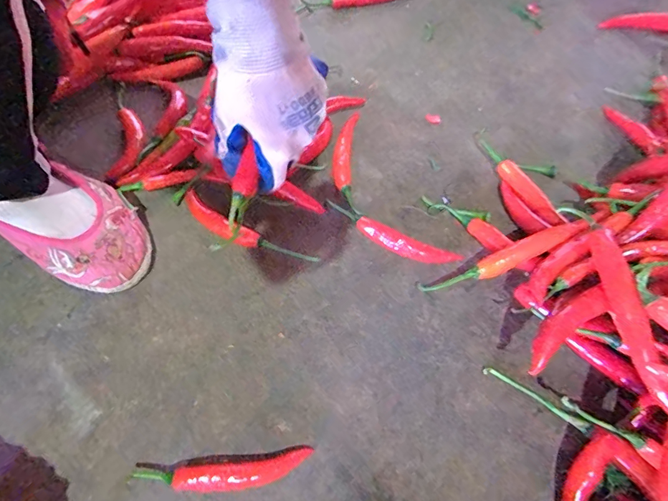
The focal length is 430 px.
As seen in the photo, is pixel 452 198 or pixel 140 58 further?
pixel 140 58

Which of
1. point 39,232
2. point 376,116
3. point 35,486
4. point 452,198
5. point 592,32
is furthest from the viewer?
point 592,32

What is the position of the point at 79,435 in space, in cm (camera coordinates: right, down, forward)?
(-20.3, 14.7, 33.0)

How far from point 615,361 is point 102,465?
41.7 cm

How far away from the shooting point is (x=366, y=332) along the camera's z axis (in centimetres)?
38.0

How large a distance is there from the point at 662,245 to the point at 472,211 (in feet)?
0.503

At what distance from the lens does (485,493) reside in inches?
12.79

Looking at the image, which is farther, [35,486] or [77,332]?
[77,332]

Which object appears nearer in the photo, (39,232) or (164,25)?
(39,232)

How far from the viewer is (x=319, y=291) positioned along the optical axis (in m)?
0.397

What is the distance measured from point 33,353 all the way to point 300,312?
0.232 metres

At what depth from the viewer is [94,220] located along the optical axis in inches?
14.99

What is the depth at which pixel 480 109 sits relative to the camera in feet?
1.701

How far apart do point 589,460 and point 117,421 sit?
364mm

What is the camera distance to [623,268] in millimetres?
329

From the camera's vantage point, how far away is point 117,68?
496mm

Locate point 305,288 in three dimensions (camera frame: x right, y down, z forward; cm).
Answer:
(-2.7, 3.5, 39.7)

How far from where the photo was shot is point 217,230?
411 mm

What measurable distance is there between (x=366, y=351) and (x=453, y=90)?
344 millimetres

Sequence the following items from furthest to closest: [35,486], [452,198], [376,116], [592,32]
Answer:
[592,32] > [376,116] > [452,198] > [35,486]

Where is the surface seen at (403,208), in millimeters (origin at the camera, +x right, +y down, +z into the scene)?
(71, -43, 443)

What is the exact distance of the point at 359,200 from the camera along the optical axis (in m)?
0.442

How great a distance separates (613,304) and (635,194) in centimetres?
14.2
